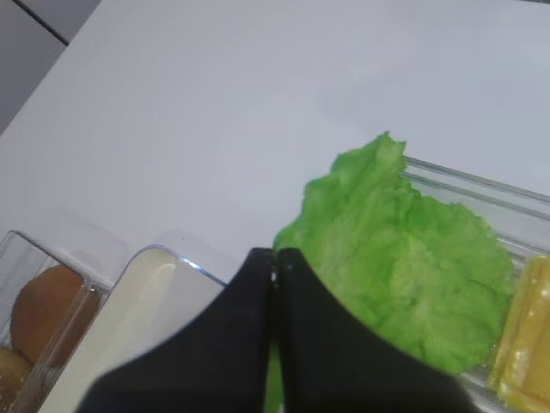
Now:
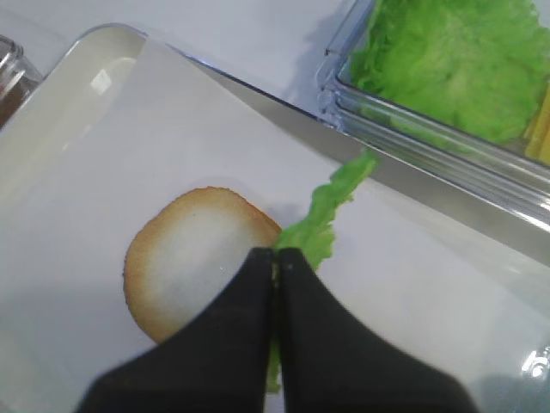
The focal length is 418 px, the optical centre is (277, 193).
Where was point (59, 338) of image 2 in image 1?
out of view
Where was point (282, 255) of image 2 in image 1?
on the gripper
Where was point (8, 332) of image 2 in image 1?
out of view
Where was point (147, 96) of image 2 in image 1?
[184, 299]
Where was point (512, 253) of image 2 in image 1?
out of view
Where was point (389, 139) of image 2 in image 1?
hidden
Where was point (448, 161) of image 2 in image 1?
hidden
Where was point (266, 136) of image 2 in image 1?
hidden
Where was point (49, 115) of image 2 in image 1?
[116, 318]
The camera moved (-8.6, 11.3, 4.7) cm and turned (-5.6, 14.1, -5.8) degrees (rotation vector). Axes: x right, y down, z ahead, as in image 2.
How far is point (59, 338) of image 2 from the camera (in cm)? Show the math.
In image 1: out of view, so can't triangulate
Estimated depth: about 25.6 cm
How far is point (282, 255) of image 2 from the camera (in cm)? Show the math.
In image 1: it moves with the camera, so can't triangulate
Estimated depth: about 11.3 cm
